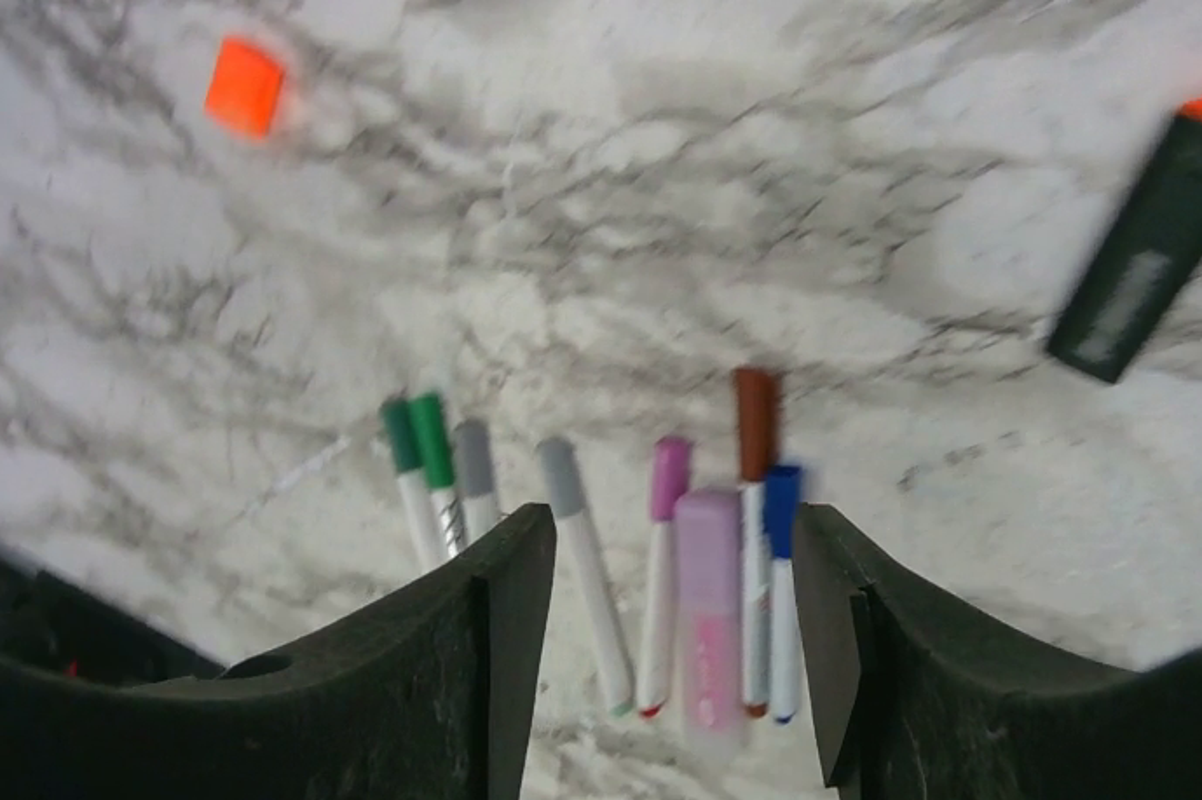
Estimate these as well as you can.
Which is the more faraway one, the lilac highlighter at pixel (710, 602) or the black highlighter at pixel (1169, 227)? lilac highlighter
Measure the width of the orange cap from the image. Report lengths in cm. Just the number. 2.7
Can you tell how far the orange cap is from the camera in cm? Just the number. 29.6
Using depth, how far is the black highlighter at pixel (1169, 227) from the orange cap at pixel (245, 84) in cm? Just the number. 33.2
